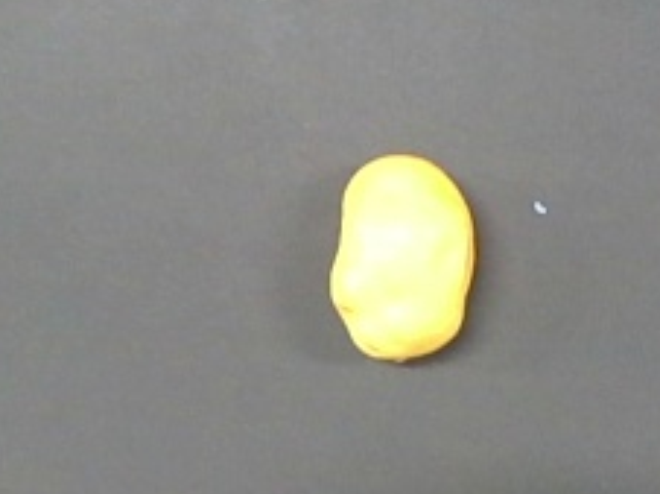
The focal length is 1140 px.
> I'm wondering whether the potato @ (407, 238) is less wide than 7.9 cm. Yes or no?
Yes.
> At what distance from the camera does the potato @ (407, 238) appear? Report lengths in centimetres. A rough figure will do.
~50 cm.
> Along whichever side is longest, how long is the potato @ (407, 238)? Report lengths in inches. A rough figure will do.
~4 in.
